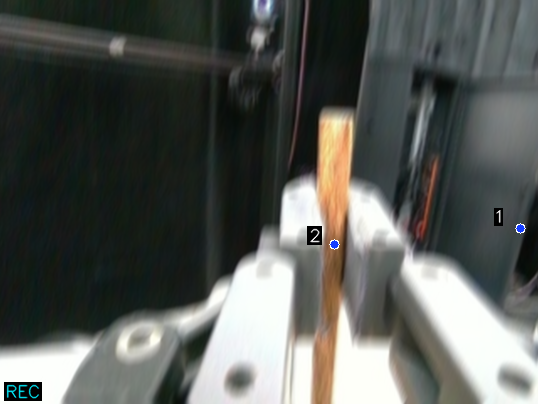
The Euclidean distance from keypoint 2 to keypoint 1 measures 5.2 ft.
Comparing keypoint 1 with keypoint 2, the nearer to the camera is keypoint 2.
